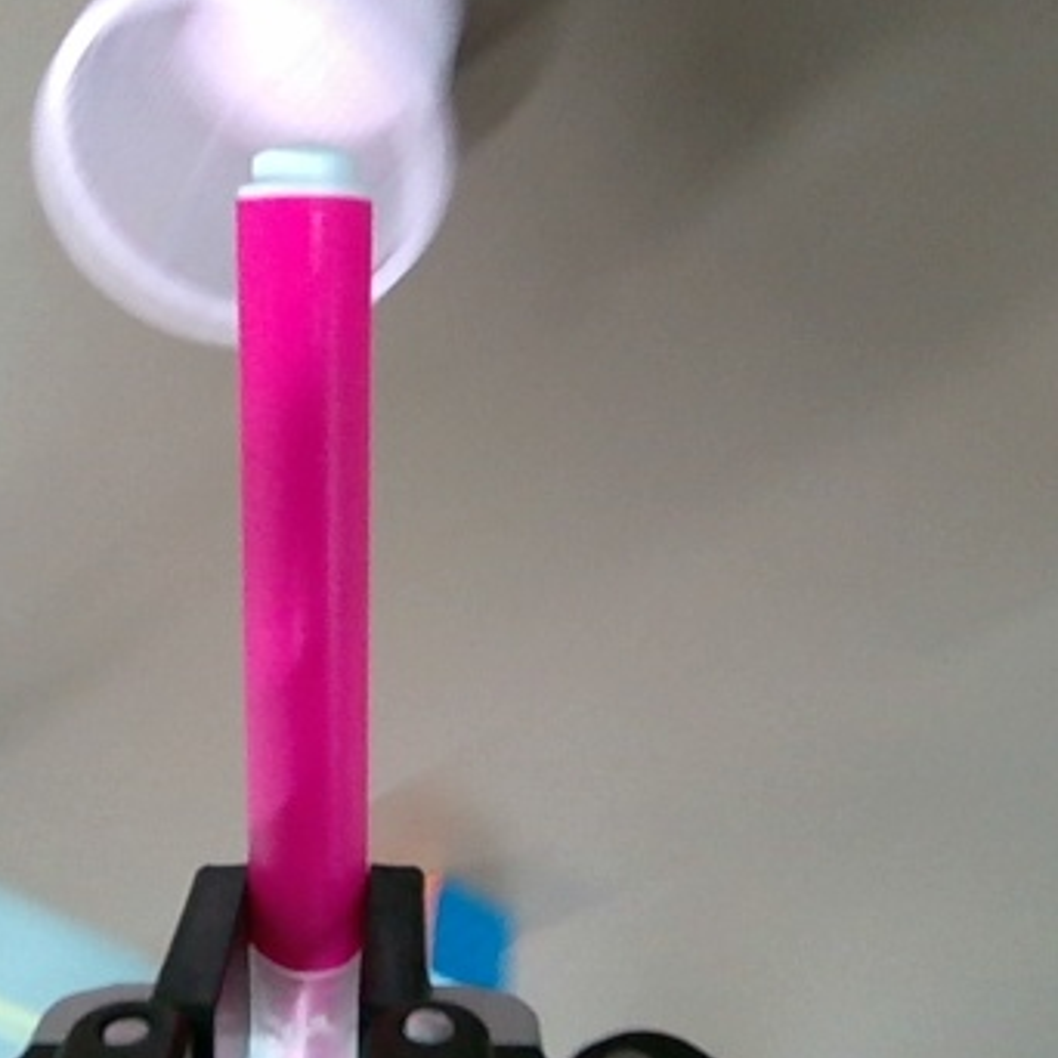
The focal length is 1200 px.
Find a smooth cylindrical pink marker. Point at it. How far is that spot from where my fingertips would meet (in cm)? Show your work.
Where the fingertips would meet: at (305, 937), depth ≈ 16.4 cm
Smooth cylindrical pink marker: at (304, 215), depth ≈ 11.5 cm
Ahead = object depth - fingertip depth = 11.5 - 16.4 = -4.9 cm
Right of the fingertips ≈ 0.3 cm
Down from the fingertips ≈ -8.8 cm
Straight-line distance = √(ahead² + right² + down²) = √((-4.9)² + 0.3² + (-8.8)²) = 10.1 cm
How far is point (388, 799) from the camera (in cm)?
58.5
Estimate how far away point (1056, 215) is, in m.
0.348
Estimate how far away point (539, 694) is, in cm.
51.9
